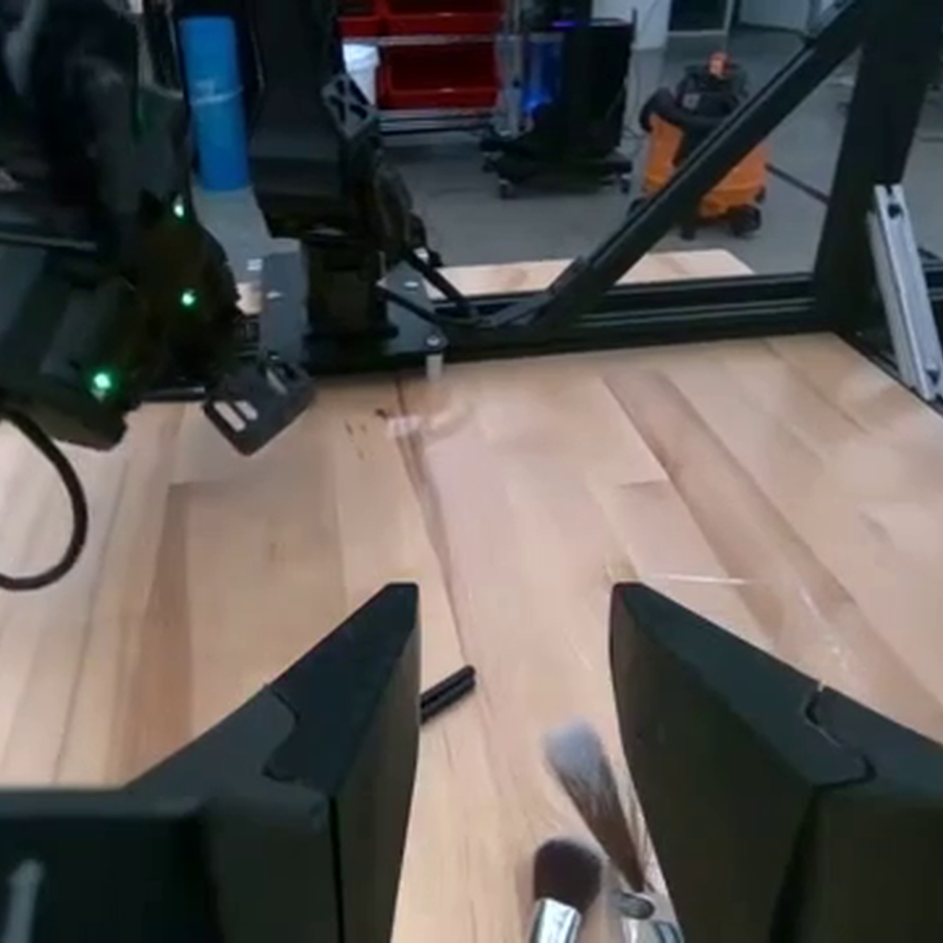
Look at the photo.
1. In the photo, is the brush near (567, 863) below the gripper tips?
yes
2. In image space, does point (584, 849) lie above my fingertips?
no
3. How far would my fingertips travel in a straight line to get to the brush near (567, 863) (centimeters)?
20.2 centimetres
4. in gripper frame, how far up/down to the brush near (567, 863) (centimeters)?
15.8 centimetres down
